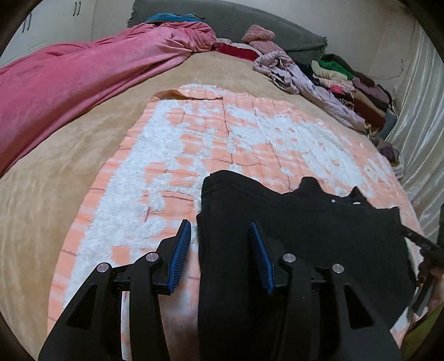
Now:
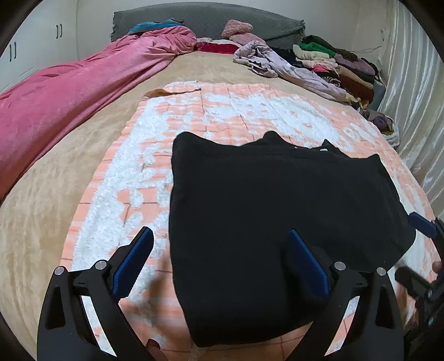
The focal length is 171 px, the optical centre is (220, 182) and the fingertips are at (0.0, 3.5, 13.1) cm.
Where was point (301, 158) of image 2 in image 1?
[340, 216]
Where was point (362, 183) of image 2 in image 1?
[384, 242]
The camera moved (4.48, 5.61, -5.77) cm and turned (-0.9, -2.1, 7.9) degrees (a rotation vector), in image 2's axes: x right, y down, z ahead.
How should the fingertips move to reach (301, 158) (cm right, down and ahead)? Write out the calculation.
Same point in image 1: (340, 216)
Lens distortion: too large to triangulate
Estimated depth ≈ 23.9 cm
Right of the camera ≈ 12.3 cm
Down from the camera ≈ -3.7 cm
From the fingertips = (right, down, depth) − fingertips = (12.3, -3.7, 23.9) − (0.0, 3.5, 13.1) = (12.3, -7.2, 10.8) cm
Between the fingers? no
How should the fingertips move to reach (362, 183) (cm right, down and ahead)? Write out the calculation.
Same point in image 1: (384, 242)
Lens distortion: too large to triangulate
Estimated depth ≈ 22.1 cm
Right of the camera ≈ 24.7 cm
Down from the camera ≈ 0.1 cm
From the fingertips = (right, down, depth) − fingertips = (24.7, 0.1, 22.1) − (0.0, 3.5, 13.1) = (24.7, -3.4, 9.0) cm
Between the fingers? no
